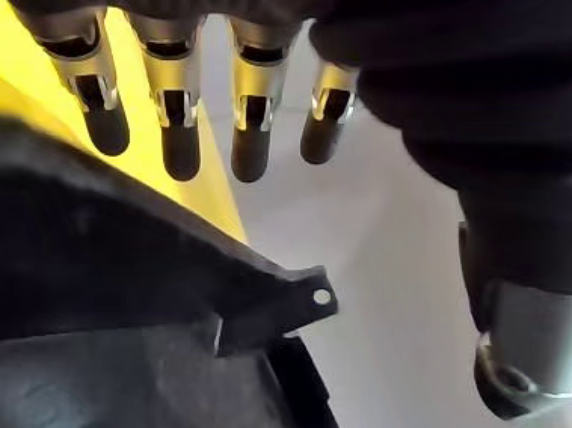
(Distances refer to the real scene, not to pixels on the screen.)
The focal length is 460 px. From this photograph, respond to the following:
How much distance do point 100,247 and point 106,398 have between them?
0.052 m

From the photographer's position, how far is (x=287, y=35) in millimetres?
127

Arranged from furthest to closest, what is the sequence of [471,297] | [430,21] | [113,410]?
[113,410]
[471,297]
[430,21]

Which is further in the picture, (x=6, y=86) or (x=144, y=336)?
(x=144, y=336)

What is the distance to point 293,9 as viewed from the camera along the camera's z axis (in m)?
0.068

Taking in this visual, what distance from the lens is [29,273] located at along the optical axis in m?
0.142

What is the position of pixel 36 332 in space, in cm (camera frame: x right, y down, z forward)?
(-8.0, 3.8, 14.3)

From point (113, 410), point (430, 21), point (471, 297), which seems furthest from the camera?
point (113, 410)

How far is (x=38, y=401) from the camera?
130 mm

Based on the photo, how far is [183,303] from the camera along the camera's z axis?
0.203m

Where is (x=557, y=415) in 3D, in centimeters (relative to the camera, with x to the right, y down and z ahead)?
(34.1, 25.4, 57.8)

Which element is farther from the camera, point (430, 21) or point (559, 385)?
point (559, 385)

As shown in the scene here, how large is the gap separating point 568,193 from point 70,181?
0.074 meters

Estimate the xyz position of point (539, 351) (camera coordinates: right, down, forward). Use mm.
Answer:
(45, 25, 82)

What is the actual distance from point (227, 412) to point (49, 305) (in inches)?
3.82

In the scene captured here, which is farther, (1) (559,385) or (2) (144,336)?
(2) (144,336)

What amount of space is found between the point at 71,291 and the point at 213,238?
0.056 metres

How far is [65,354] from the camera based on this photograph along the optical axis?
0.485 ft

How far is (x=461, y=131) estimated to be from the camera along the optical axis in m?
0.062

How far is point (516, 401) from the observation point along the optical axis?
0.333ft

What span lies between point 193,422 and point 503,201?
6.48 inches

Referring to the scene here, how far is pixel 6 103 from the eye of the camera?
88 mm
